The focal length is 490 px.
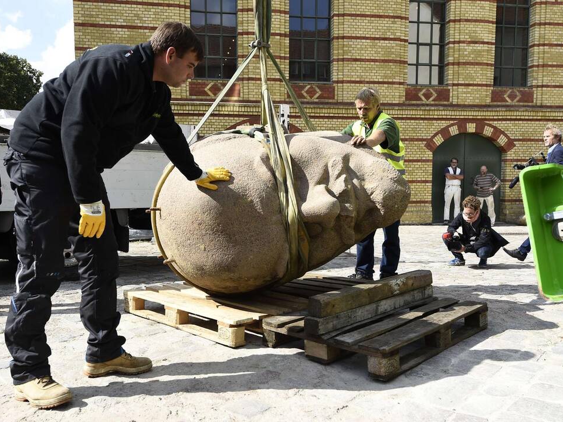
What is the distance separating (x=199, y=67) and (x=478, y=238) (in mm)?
8873

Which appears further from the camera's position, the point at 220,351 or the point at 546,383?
the point at 220,351

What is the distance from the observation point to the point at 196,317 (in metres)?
4.05

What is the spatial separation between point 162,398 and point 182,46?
187cm

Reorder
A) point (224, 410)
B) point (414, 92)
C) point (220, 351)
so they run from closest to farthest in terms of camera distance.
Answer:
point (224, 410), point (220, 351), point (414, 92)

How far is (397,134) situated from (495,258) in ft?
13.7

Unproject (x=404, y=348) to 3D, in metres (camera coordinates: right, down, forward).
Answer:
(0.86, 0.96, 3.45)

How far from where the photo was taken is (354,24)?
1349 cm

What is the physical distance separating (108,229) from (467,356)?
7.89 ft

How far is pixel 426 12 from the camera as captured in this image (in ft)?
46.9

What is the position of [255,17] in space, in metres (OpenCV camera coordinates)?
(-0.22, -1.63, 4.13)

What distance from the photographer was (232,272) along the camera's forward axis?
11.4 feet

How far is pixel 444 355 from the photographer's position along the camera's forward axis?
3.25 m

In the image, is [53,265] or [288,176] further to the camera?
[288,176]

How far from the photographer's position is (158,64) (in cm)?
270

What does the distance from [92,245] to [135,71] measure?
1012 millimetres

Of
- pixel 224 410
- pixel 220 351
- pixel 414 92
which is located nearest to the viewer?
pixel 224 410

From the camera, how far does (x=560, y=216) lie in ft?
10.4

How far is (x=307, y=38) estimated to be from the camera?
44.9 ft

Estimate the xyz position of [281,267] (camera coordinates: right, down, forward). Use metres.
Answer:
(0.00, 0.40, 3.50)

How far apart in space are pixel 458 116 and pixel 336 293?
12273 mm

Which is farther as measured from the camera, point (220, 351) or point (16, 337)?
point (220, 351)

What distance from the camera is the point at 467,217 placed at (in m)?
7.05
